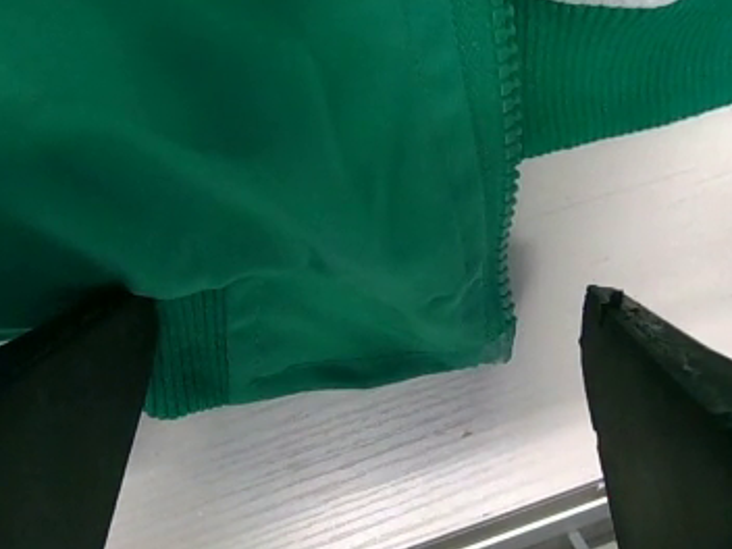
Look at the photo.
**Question:** Which is the more faraway one, the zipper teeth located at 506,25 or point 510,525?
**Answer:** point 510,525

**Question:** Depth reading at point 672,231? Give it in cm. Digits only.
**Answer:** 17.8

**Question:** Taking depth into account, what's the distance between the zipper teeth located at 506,25 and point 219,398? Give it in cm. Digits only.
**Answer:** 9.1

**Question:** For this image, determine the depth of point 593,254. Give it in cm. Digits only.
**Answer:** 17.7

